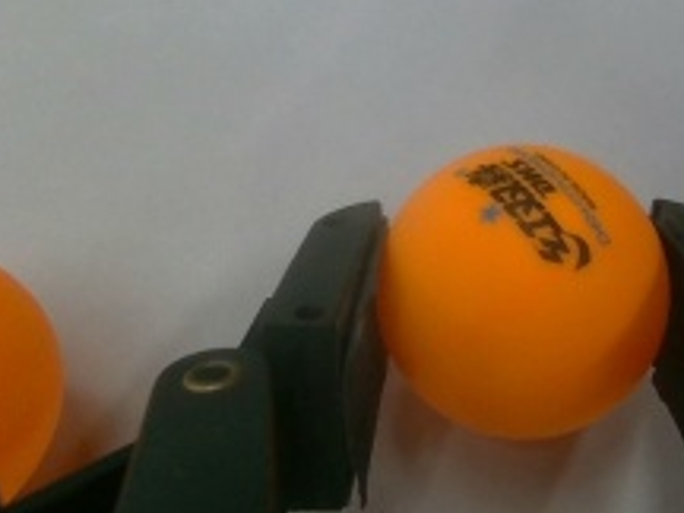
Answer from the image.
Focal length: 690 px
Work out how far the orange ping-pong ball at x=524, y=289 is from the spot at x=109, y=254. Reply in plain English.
It comes to 8.4 centimeters.
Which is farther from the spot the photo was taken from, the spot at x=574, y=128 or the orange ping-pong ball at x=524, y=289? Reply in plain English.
The spot at x=574, y=128 is farther.
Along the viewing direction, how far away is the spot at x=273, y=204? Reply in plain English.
It's 13.3 centimeters away.
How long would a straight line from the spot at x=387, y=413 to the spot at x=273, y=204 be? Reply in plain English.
It's about 4.5 centimeters.
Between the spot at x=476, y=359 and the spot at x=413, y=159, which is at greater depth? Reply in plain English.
My answer is the spot at x=413, y=159.
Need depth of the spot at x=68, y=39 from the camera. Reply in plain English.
Somewhere near 15.6 centimeters.
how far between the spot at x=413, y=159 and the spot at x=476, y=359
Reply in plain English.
Close to 7.4 centimeters.
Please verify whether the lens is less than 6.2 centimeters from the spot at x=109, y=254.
no
